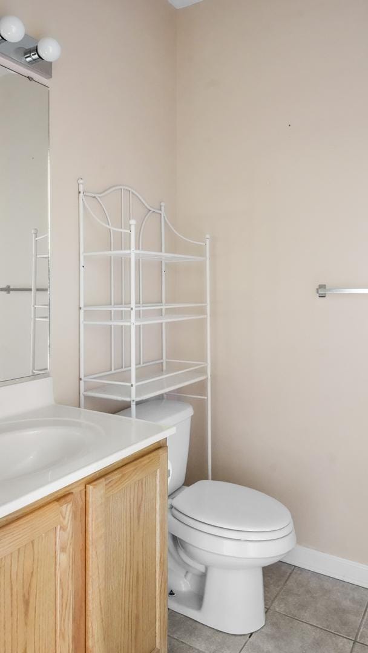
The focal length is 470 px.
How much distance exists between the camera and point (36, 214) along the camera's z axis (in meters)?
1.58

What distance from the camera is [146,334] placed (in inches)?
87.0

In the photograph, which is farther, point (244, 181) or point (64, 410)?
point (244, 181)

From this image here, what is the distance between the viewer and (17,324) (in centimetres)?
152

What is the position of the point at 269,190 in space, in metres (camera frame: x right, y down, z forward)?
(0.39, -0.62, 2.13)

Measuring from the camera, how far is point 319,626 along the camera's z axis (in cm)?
171

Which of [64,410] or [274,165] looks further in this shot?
[274,165]

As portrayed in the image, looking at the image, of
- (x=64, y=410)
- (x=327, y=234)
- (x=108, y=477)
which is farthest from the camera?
(x=327, y=234)

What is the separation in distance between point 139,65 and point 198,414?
1.66 metres

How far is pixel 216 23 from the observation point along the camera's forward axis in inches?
88.4

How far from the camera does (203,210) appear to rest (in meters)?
2.33

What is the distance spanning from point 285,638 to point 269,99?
7.12 feet

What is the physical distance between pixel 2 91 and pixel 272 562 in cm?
177

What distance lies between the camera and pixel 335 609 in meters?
1.81

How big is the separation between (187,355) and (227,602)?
1.12 m

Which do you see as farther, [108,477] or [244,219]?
[244,219]

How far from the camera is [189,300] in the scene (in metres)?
2.39

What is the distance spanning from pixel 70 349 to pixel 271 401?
0.96m

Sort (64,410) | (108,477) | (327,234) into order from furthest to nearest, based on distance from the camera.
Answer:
(327,234) → (64,410) → (108,477)

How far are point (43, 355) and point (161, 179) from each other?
1106 millimetres

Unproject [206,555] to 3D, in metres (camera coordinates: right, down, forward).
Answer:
(0.08, 0.79, 1.63)

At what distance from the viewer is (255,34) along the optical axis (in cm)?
214

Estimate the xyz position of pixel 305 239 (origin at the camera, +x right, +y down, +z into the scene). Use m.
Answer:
(0.53, -0.38, 2.05)
